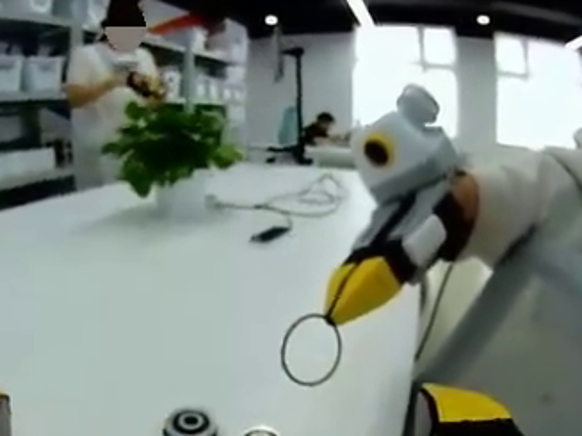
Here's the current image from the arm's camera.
What's the camera's distance to the point at (104,111)? Roughly is fine. Tell me briefly. -> Looks like 160 centimetres.
Distance, the point at (317,305) to the point at (312,57)? Roughly is fine. Tell me briefly. -> Around 555 centimetres, point to point.
Camera distance of the point at (155,54)? Roughly is fine. Tell me briefly. -> It's roughly 336 centimetres from the lens.
How far does the camera sit from the point at (392,11)? Roughly is fine. Tell me briefly. -> 484 centimetres, roughly.
